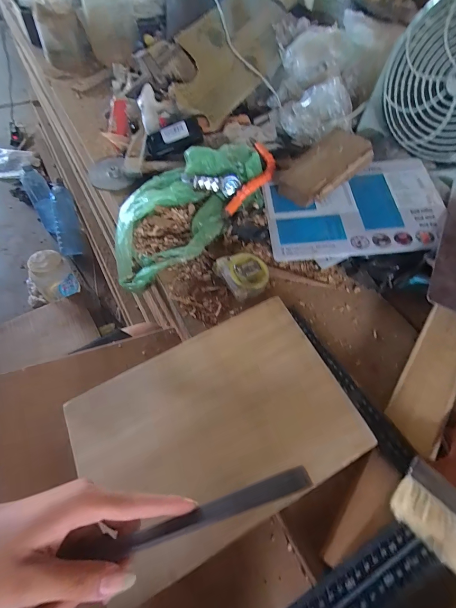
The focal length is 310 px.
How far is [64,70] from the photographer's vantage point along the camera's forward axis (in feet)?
2.84

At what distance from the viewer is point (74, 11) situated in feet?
2.92

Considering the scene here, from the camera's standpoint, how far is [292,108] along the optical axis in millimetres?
642

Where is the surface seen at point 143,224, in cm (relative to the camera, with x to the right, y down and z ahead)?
(-13.5, -12.6, 48.7)

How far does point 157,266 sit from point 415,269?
40.6 centimetres

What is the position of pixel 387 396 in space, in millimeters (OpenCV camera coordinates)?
(202, 118, 388)

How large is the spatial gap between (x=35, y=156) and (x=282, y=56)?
159.5cm

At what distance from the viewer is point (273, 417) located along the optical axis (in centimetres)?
31.9

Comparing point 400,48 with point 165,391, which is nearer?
point 165,391

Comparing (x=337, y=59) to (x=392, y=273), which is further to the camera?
(x=337, y=59)

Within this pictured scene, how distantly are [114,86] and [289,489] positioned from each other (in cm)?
94.8

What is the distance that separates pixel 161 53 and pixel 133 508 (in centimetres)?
88.7

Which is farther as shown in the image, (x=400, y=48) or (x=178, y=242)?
(x=400, y=48)

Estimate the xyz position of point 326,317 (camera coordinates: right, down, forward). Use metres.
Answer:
(0.144, 0.020, 0.450)

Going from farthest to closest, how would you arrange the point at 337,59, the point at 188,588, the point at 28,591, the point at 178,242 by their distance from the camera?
the point at 337,59
the point at 178,242
the point at 188,588
the point at 28,591

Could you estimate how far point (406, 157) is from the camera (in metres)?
0.59

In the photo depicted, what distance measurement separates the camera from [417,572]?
26.6cm

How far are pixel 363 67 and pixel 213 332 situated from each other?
646 mm

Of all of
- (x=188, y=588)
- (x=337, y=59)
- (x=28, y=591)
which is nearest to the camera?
(x=28, y=591)

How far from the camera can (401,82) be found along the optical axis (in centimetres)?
55.4

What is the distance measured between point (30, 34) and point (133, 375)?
4.305 ft

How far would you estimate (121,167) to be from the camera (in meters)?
0.58

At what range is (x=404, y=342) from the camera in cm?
43.8
